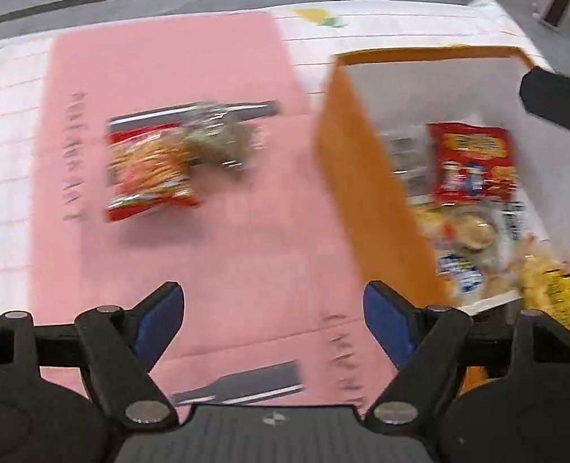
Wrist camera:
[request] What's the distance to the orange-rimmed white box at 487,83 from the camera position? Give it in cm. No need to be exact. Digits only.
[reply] 39
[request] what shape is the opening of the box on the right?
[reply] it looks roughly rectangular.
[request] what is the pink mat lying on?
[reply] it's lying on a white surface with a grid-like tile pattern.
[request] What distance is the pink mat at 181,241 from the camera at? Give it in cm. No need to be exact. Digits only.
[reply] 35
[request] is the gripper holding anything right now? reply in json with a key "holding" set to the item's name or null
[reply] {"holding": null}
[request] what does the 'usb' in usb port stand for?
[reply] universal serial bus
